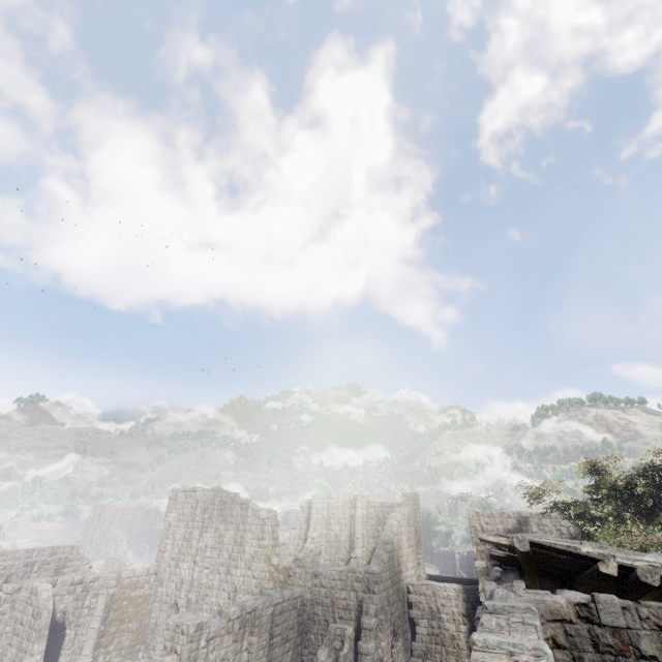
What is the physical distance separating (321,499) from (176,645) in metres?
20.4

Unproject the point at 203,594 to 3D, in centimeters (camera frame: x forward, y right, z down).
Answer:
(2503, -966, 1991)

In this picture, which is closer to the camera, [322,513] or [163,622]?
[163,622]

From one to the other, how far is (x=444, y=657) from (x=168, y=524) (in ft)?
77.3

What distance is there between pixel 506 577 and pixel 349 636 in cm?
1090

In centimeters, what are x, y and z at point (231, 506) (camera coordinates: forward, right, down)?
(2758, -832, 1461)

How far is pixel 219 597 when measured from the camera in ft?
80.7

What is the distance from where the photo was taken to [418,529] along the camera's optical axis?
2839cm

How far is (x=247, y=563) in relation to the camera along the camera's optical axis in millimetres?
24750

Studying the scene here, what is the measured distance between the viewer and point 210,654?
49.2ft

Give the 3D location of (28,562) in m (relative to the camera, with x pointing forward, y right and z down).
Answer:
(23.61, -21.58, 16.49)

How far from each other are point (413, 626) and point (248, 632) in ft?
44.4

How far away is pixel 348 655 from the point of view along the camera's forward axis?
15242 millimetres

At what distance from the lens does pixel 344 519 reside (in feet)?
105

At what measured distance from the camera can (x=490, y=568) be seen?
21.4m

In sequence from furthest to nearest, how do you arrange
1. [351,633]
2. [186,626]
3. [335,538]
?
[335,538] → [351,633] → [186,626]

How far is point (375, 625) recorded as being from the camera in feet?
61.8

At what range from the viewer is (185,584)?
1040 inches

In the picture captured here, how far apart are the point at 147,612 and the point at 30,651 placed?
32.0ft

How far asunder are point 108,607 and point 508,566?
27971 millimetres

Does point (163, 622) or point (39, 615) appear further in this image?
point (163, 622)

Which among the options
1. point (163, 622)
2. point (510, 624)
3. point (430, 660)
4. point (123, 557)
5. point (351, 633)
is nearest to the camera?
point (510, 624)

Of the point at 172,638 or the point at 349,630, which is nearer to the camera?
the point at 172,638
